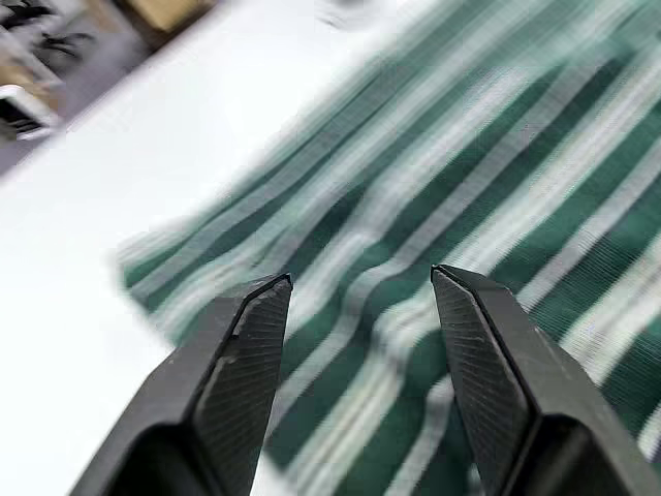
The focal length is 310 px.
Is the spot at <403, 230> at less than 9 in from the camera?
Yes.
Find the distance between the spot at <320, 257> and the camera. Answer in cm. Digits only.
14
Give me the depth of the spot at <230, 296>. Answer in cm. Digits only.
8
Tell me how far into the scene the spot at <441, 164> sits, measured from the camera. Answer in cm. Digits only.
14
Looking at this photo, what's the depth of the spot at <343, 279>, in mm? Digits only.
132
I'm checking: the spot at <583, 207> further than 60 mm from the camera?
Yes.
